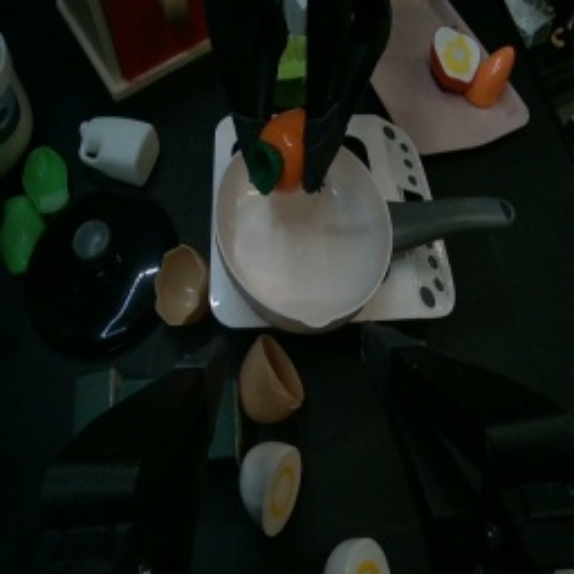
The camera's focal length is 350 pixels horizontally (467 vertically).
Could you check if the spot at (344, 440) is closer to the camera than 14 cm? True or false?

False.

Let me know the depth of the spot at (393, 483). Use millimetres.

Relative to the camera, the spot at (393, 483) sits at a depth of 233 mm.

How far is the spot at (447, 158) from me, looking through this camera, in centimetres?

The depth of the spot at (447, 158) is 34.6 cm.

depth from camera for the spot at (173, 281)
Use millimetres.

The distance from the camera to the spot at (173, 281) is 255 mm.

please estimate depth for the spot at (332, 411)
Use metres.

The spot at (332, 411) is at a depth of 0.247 m.

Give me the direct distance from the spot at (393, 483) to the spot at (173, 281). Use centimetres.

The segment joining the spot at (393, 483) and the spot at (173, 281) has a length of 18.5 cm.

